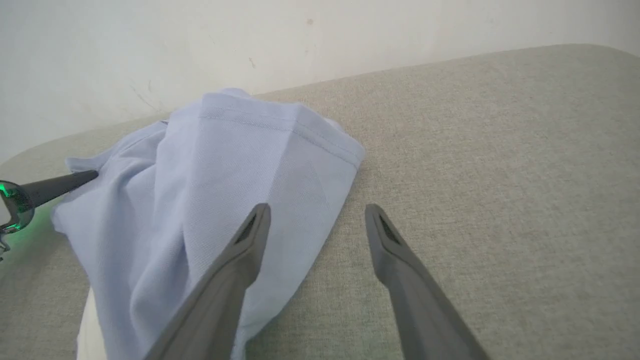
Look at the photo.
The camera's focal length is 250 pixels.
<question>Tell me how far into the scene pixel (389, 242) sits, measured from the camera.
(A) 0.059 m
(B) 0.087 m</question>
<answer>(B) 0.087 m</answer>
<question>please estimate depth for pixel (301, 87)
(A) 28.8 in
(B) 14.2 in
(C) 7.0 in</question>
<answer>(B) 14.2 in</answer>
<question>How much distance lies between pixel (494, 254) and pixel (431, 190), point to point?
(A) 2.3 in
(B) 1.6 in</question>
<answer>(A) 2.3 in</answer>
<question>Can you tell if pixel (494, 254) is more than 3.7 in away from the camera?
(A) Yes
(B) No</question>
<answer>(A) Yes</answer>
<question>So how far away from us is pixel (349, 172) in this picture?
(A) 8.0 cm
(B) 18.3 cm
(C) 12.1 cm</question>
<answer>(B) 18.3 cm</answer>
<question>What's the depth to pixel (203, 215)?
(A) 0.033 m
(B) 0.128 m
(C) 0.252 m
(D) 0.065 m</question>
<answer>(B) 0.128 m</answer>
